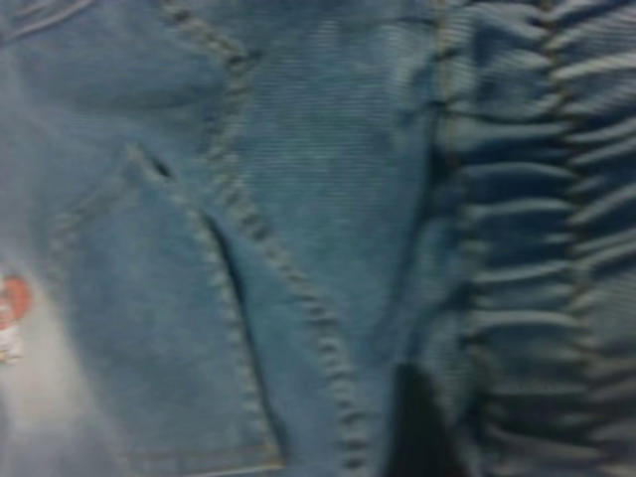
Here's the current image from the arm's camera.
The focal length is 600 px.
the point at (x=410, y=428) distance from viewpoint	99 millimeters
depth order the point at (x=600, y=446) vs the point at (x=435, y=387) - farther	The point at (x=435, y=387)
viewer distance to the point at (x=619, y=379)	124 millimeters
the point at (x=406, y=450) distance from viewpoint	93 millimeters
Euclidean distance the point at (x=600, y=446) to the point at (x=619, y=379)	19 millimeters
the point at (x=412, y=403) camera depth	107 millimeters
